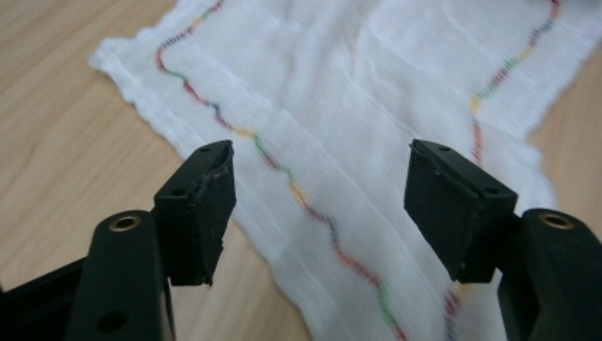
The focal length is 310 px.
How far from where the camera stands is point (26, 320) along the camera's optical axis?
6.0 centimetres

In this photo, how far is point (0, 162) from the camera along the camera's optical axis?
0.553ft

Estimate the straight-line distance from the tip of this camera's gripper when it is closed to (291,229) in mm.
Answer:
43

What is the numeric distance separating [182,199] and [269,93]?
117 millimetres

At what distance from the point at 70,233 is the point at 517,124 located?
224 millimetres

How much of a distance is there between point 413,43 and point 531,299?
0.160 m

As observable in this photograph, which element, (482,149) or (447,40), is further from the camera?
(447,40)

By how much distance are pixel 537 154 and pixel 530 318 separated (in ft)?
0.366

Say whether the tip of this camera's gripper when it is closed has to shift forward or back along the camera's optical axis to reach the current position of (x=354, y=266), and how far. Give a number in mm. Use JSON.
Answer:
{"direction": "forward", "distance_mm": 20}

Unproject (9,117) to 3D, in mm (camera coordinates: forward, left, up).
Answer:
(184, 176, 32)

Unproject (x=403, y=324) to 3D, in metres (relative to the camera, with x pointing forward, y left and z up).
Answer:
(0.116, -0.039, -0.058)

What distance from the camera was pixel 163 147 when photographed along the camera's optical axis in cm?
16.4

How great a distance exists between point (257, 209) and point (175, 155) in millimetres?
56

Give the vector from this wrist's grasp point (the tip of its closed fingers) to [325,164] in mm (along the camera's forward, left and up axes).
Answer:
(44, -7, -1)

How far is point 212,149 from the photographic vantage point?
9.9 centimetres

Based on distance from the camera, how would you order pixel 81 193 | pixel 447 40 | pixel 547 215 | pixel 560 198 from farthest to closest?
pixel 447 40 → pixel 81 193 → pixel 560 198 → pixel 547 215

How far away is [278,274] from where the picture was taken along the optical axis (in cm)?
12.9

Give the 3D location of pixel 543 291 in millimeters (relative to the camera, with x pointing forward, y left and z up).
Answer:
(56, -44, -22)

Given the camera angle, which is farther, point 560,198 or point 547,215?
point 560,198

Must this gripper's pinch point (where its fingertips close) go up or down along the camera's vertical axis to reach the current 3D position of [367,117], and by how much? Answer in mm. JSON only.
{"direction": "up", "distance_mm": 24}

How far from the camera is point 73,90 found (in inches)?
7.51

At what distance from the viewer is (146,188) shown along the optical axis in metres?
0.153

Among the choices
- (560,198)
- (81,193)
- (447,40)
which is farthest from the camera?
(447,40)

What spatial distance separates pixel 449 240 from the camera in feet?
0.275

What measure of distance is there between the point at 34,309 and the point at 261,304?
7.7 centimetres

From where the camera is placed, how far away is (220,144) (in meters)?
0.103

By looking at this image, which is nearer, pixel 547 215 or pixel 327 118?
pixel 547 215
